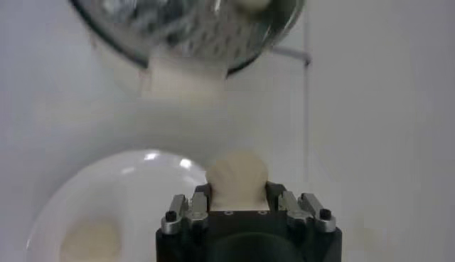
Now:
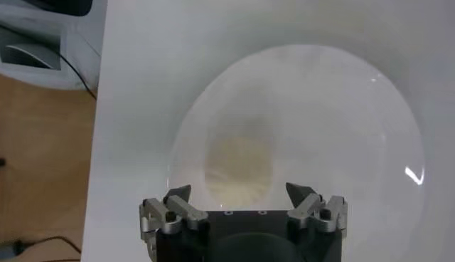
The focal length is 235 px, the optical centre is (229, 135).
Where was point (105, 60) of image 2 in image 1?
out of view
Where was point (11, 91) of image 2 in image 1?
out of view
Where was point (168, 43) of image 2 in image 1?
[26, 157]
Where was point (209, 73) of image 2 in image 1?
[64, 175]
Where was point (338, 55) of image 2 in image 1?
[160, 154]
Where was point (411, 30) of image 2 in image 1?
[217, 128]
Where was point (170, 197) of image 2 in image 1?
on the gripper
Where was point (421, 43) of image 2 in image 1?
[225, 135]
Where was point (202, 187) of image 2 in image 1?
out of view
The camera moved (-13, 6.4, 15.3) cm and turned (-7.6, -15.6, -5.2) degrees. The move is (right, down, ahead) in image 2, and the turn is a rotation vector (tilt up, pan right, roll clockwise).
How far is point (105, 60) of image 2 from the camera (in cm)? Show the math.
In image 1: out of view, so can't triangulate
Estimated depth ≈ 26.2 cm
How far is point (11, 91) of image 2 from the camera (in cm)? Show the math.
In image 1: out of view, so can't triangulate
Estimated depth ≈ 97.1 cm
